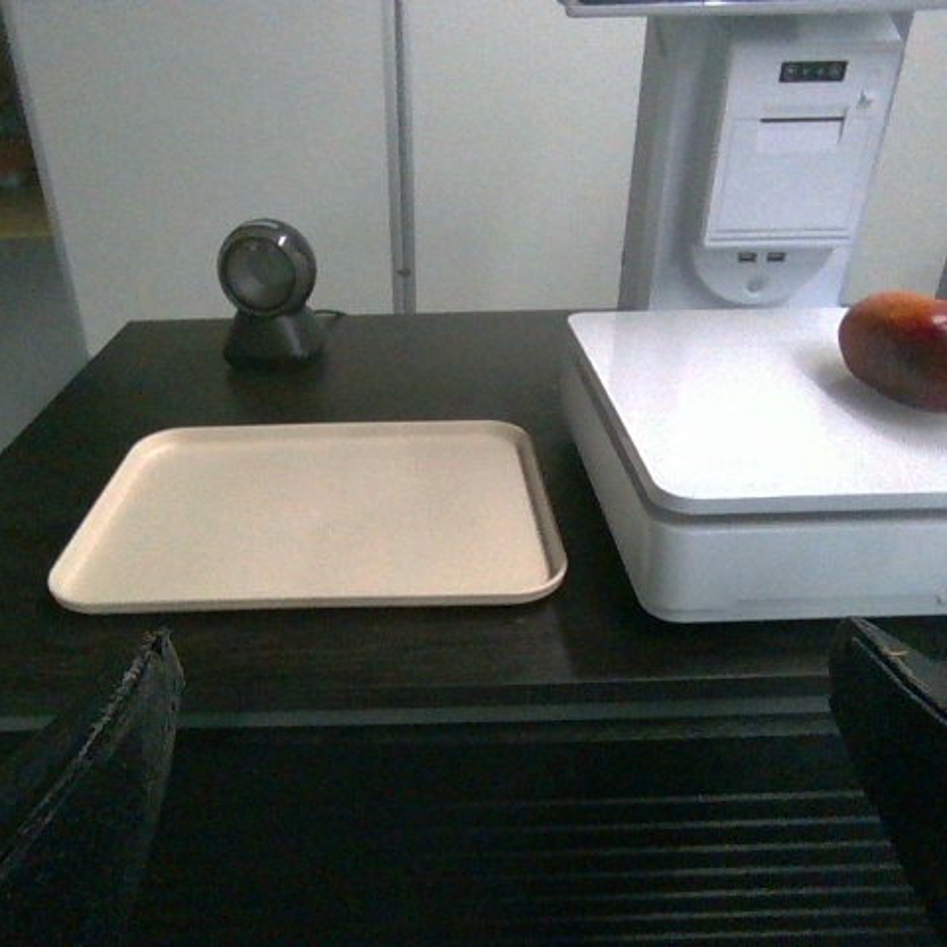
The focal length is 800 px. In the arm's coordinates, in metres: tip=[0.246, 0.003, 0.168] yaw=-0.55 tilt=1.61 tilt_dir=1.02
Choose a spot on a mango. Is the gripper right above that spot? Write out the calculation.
Mango: at (926, 352)
Where the gripper would land: below the image
Error right in the image ≈ 0.257 m
Error up in the image ≈ 0.324 m
Image right, in the arm's axes = (cos(yaw), sin(yaw)) = (cos(-0.55), sin(-0.55)) = (0.853, -0.523)
Image up, in the arm's axes = (-sin(yaw), cos(yaw)) = (0.523, 0.853)
Move = error right × image right + error up × image up = 0.257 × (0.853, -0.523) + 0.324 × (0.523, 0.853) = (0.389, 0.142) m
Goal = tip + move = (0.246, 0.003) + (0.389, 0.142) = (0.635, 0.145) m
Distance to move = √(0.389² + 0.142²) = 0.414 m
Lined up (within 0.02 m)? 0.414 ≥ 0.02, so no
